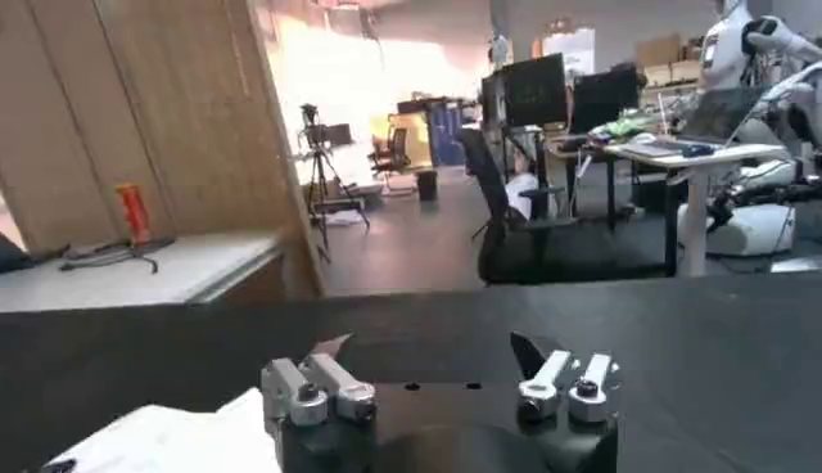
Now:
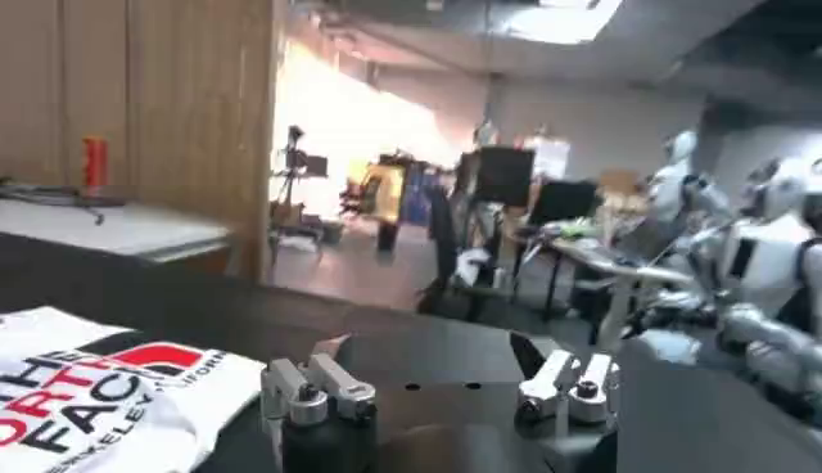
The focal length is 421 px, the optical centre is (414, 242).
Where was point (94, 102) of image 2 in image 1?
[114, 147]
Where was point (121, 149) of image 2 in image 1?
[153, 185]
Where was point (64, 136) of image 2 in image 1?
[101, 188]
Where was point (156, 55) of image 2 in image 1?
[152, 83]
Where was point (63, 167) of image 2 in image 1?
[110, 220]
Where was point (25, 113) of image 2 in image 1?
[62, 176]
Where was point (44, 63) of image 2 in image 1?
[59, 124]
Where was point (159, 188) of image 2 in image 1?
[199, 211]
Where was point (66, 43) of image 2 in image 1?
[69, 97]
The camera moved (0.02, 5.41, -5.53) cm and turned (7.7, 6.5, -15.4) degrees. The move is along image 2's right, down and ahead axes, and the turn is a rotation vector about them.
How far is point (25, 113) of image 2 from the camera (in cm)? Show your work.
Match in image 1: (62, 176)
Lens distortion: small
Corrected for the turn = (62, 176) rotated by (-7.7, -6.5, 15.4) degrees = (11, 124)
Parallax in x = 11 - 25 = -14 px
Pixels from centre = 11 - 414 = -403 px
Depth = (focal length × move right - pixels from centre × move ahead) / parallax = (421 × 0.02 - (-403) × (-5.53)) / (-14) = (8.42 - 2228.59) / (-14) = -2220.17 / (-14) = 158.6 cm
